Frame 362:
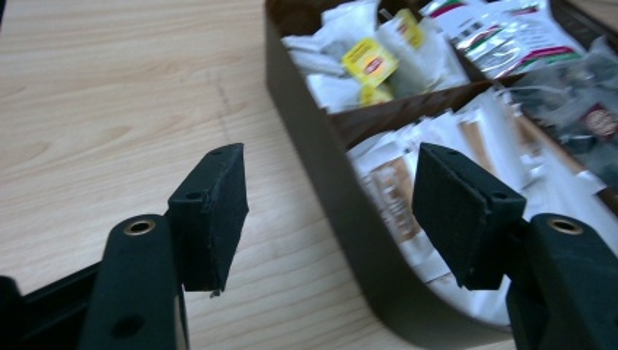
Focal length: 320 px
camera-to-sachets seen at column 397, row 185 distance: 16.6 cm
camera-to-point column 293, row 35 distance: 24.9 cm
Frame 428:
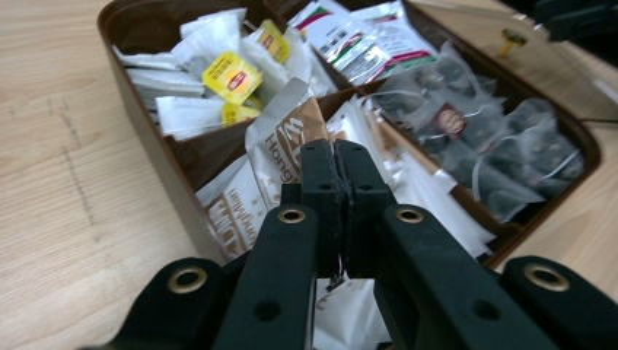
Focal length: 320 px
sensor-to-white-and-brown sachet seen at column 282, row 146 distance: 13.5 cm
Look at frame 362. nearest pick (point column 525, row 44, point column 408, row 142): Point column 408, row 142
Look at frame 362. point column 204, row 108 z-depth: 23.7 cm
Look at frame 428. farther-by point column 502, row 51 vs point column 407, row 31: 11.2 cm
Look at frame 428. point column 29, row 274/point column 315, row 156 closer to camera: Point column 315, row 156
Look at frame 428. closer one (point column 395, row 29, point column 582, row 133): Point column 582, row 133
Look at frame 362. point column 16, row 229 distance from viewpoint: 17.2 cm
